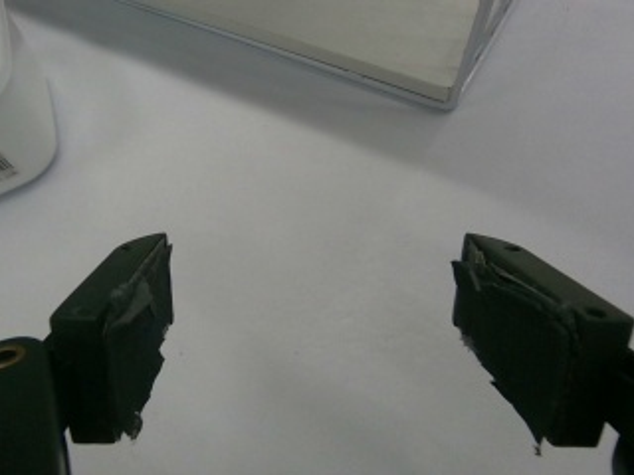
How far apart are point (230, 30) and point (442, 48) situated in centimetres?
13.4

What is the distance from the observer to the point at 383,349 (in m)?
0.184

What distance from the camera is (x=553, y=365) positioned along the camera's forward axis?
0.072 metres

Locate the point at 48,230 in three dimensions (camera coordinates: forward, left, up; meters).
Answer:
(0.216, 0.143, 0.004)

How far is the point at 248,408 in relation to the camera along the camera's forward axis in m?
0.173

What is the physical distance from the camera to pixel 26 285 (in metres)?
0.200

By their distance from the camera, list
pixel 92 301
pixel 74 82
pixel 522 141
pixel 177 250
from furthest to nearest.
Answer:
pixel 74 82 → pixel 522 141 → pixel 177 250 → pixel 92 301

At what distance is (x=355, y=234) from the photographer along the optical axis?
211 mm

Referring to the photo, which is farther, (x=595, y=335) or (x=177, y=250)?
(x=177, y=250)

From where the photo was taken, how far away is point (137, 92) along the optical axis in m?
0.264

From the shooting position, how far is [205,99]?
0.259m

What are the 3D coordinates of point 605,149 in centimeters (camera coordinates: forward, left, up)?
(23.1, -14.5, 4.5)

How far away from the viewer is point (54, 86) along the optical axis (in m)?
0.270

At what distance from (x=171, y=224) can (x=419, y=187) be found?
0.419ft

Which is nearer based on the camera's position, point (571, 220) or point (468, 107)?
point (571, 220)

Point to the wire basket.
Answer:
[411, 60]

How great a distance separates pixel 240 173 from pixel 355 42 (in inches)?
4.18

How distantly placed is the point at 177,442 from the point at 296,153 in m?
0.152
